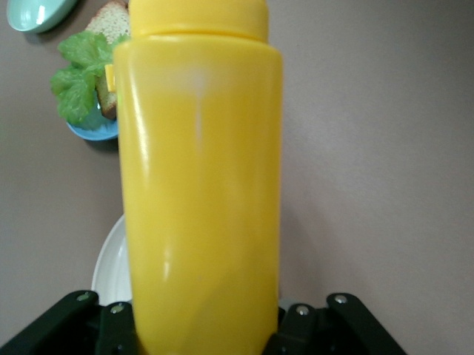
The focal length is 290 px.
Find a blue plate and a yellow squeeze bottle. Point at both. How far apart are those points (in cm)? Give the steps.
Blue plate: at (93, 132), depth: about 39.0 cm
Yellow squeeze bottle: at (199, 186), depth: about 7.5 cm
Gap across the image: about 19.9 cm
Depth gap = 39.0 - 7.5 = 31.5 cm
Distance = sqrt(gap across the image^2 + depth gap^2) = sqrt(19.9^2 + 31.5^2) = 37.3 cm
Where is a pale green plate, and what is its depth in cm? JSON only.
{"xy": [32, 12], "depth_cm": 54.3}
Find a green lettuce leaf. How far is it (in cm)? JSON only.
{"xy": [78, 80], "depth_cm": 38.5}
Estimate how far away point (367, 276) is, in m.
0.226
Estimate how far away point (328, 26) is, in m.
0.297
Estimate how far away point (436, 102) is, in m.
0.237
